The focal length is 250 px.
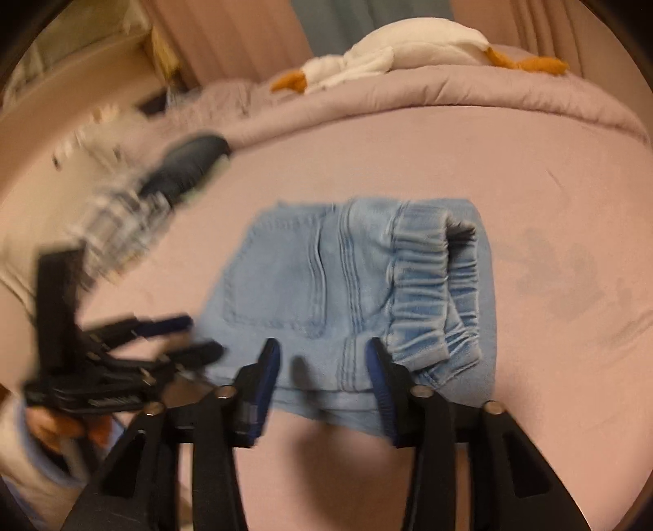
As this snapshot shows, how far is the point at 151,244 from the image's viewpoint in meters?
0.433

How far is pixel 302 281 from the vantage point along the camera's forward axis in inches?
7.08

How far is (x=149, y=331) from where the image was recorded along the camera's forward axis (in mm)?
192

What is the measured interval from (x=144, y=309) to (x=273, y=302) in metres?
0.258

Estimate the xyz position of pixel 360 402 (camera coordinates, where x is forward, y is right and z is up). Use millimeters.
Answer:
(125, 19, -69)

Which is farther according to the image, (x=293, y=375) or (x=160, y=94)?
(x=160, y=94)

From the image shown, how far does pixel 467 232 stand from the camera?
0.137 m

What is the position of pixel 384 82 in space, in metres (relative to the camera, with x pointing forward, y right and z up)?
(0.403, 0.124, 0.417)

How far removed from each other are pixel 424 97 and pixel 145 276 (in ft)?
2.064

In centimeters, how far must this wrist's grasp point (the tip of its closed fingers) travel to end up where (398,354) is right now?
3.7

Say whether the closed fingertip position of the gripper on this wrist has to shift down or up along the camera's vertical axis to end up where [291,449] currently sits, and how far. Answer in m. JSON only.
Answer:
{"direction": "down", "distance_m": 0.072}

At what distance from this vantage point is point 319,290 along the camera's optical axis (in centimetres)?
16.9

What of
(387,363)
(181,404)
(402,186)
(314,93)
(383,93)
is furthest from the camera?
(314,93)

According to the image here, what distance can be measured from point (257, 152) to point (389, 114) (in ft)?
1.030

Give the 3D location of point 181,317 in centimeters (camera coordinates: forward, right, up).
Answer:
(22.0, -14.7, -4.1)

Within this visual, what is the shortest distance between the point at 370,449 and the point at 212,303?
0.586 feet

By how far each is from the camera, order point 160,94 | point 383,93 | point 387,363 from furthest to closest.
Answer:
point 160,94 → point 383,93 → point 387,363

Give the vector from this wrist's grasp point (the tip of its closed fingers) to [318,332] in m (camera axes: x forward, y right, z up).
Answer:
(0.029, -0.007, 0.001)

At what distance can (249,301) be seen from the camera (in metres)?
0.194

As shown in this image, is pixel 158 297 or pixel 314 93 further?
pixel 314 93

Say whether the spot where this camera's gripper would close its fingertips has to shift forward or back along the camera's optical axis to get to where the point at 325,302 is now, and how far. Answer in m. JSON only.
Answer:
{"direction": "forward", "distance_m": 0.035}

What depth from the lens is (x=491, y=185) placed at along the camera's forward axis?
0.208 m

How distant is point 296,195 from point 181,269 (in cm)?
19.8

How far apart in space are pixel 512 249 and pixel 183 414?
228 mm

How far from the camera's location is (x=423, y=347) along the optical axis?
11.2 cm

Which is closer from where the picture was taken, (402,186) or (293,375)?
(293,375)

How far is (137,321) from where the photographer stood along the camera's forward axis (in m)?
0.186
